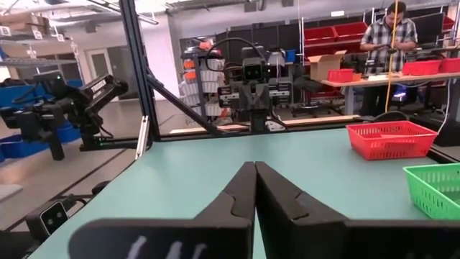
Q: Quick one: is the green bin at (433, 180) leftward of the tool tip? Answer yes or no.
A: No
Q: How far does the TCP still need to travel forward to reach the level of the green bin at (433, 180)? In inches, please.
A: Approx. 8.4 in.
